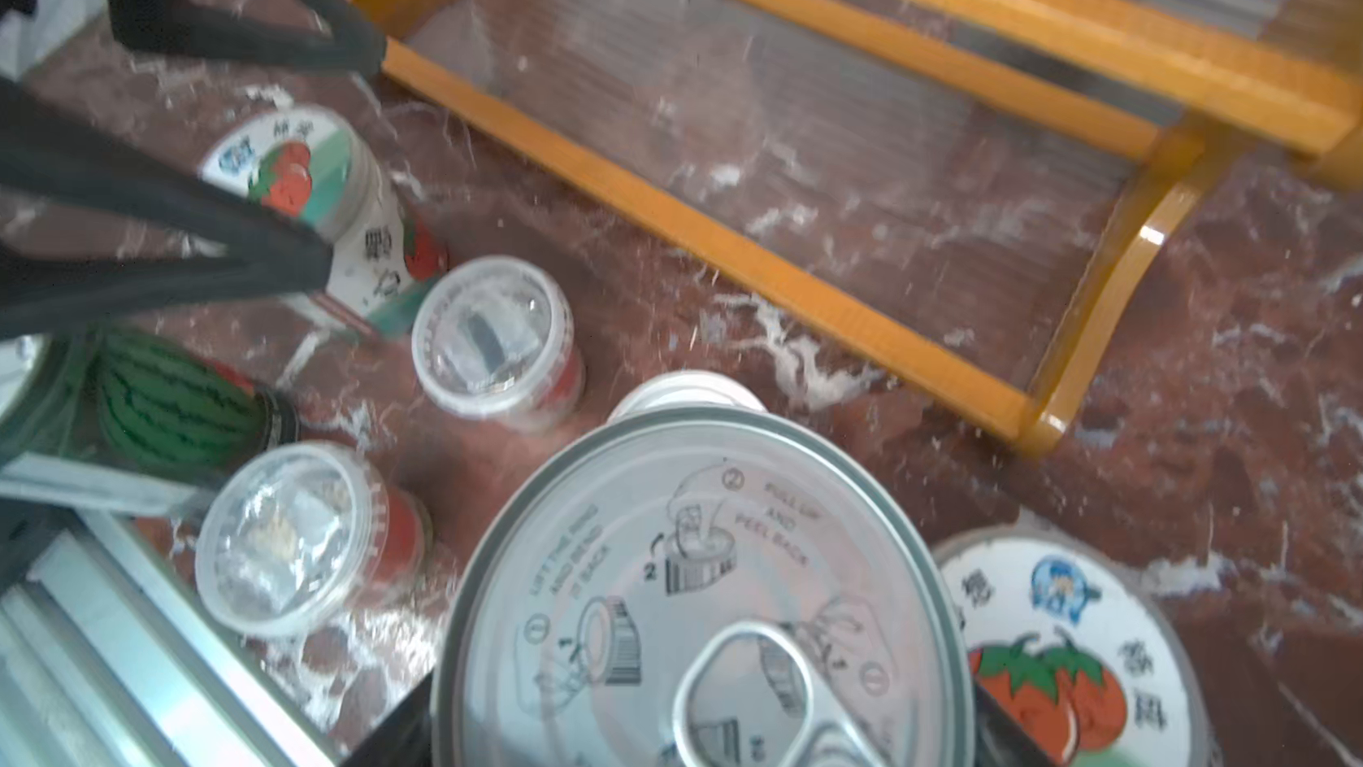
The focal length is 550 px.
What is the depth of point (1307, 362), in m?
0.264
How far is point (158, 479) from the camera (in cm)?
23.7
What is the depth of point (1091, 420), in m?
0.264
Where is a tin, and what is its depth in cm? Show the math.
Pixel: (702, 670)
Endpoints: (449, 624), (954, 622)
Size in the image = sqrt((954 - 449)^2 + (624 - 622)^2) = 505 px
Actual size ≈ 7.4 cm
Depth = focal length * actual size / size in the image = 550 * 7.4 / 505 = 8.1 cm
